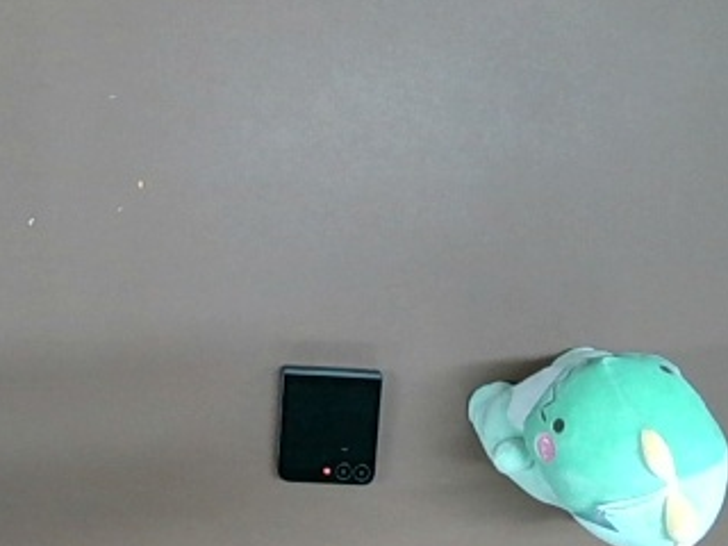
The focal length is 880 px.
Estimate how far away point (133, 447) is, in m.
0.643
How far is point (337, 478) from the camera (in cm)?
64.0
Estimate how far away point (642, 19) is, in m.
0.608
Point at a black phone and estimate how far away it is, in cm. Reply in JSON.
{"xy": [326, 403], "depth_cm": 63.3}
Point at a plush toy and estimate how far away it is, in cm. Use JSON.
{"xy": [610, 437], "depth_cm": 46.5}
